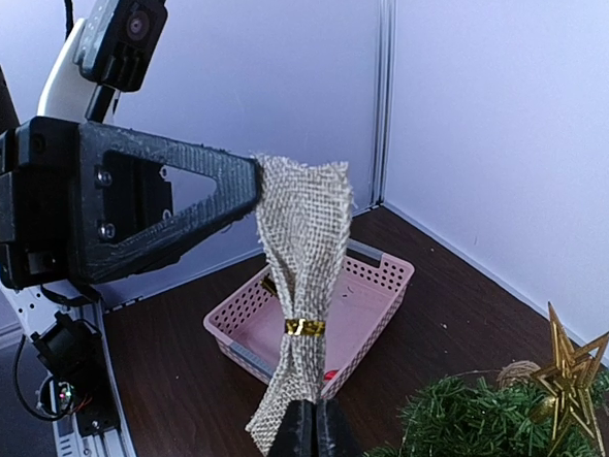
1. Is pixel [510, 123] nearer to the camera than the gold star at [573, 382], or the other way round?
the gold star at [573, 382]
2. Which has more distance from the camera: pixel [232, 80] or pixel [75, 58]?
pixel [232, 80]
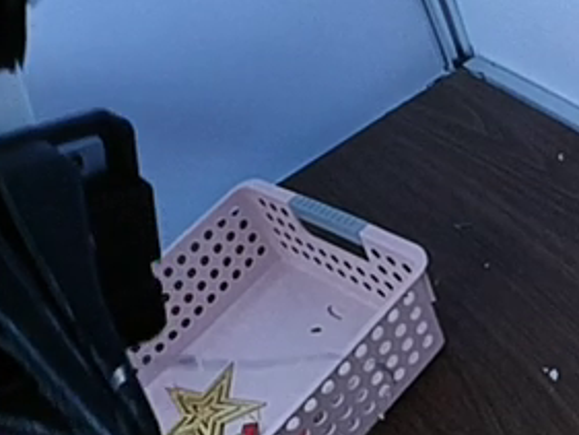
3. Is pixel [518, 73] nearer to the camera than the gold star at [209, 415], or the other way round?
the gold star at [209, 415]
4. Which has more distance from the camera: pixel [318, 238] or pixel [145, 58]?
pixel [145, 58]
